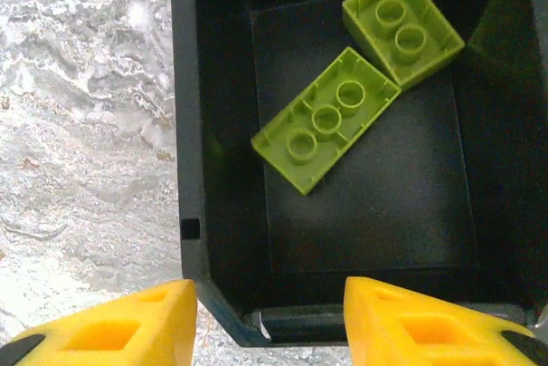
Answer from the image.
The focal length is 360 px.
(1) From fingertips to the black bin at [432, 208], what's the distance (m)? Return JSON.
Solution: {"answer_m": 0.111}
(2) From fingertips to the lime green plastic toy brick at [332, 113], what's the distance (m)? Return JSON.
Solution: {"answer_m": 0.096}
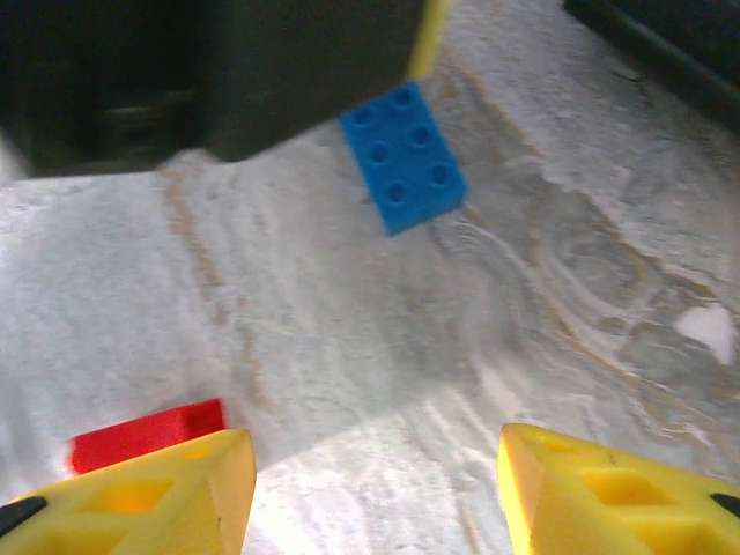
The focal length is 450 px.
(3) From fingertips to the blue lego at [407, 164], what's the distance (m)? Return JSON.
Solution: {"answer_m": 0.100}
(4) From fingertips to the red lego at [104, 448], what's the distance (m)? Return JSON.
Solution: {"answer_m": 0.102}
